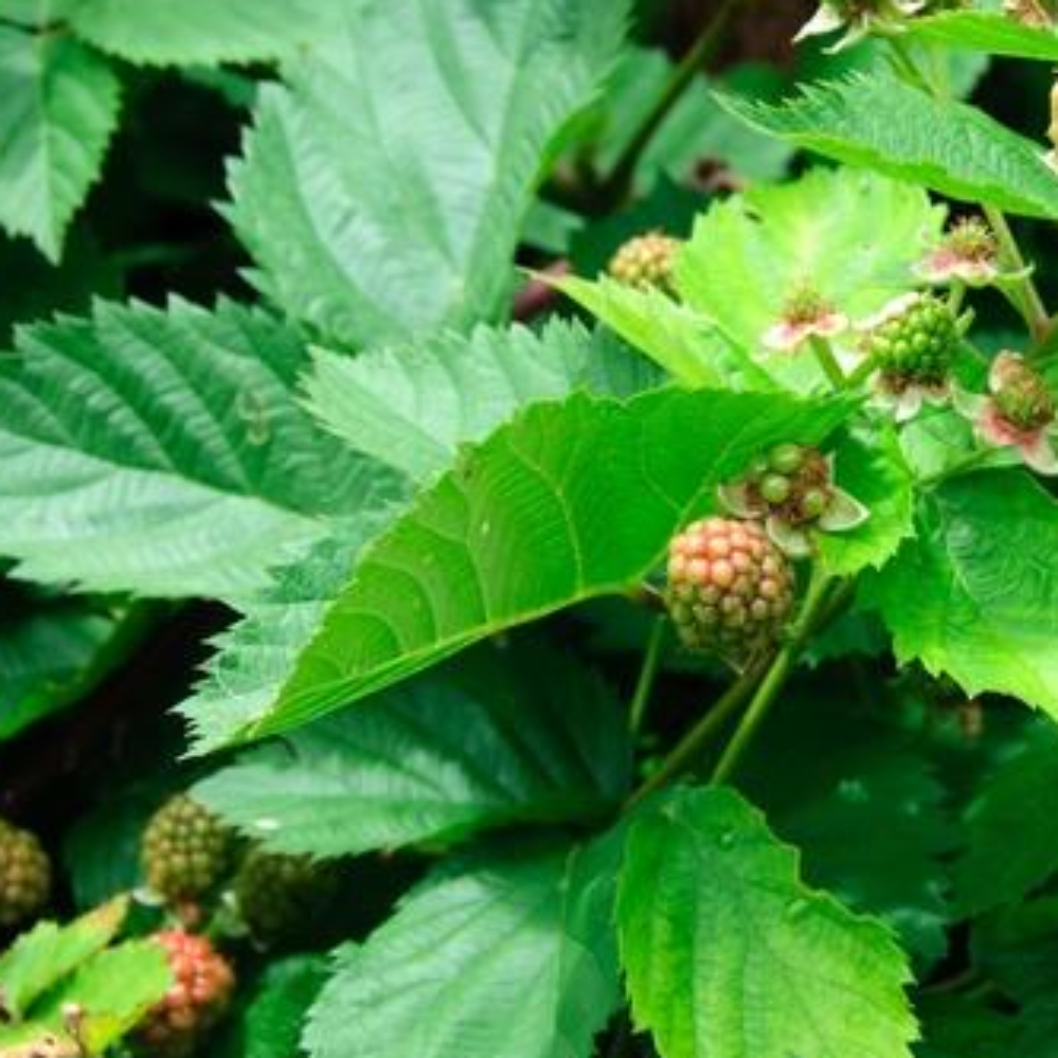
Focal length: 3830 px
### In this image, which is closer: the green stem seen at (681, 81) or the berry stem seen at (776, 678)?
The berry stem

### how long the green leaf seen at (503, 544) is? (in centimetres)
9 centimetres

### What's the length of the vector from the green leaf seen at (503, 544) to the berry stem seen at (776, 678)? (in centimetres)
4 centimetres

